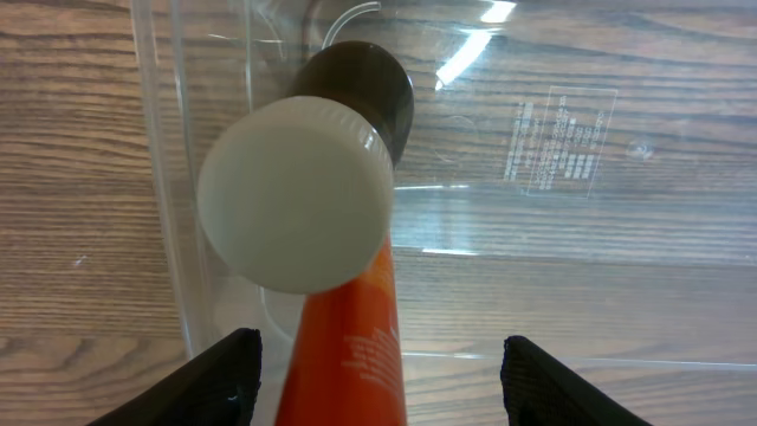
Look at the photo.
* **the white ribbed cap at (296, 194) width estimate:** 0.03 metres
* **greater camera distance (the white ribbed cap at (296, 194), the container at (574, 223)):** The container
